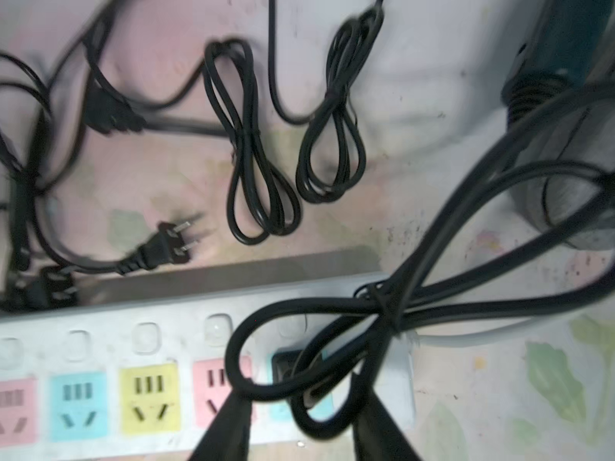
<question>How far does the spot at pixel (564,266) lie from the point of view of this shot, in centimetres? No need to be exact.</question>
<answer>18</answer>
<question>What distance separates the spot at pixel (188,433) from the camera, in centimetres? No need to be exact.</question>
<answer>6</answer>
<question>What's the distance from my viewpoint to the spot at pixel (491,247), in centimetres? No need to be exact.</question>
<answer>18</answer>
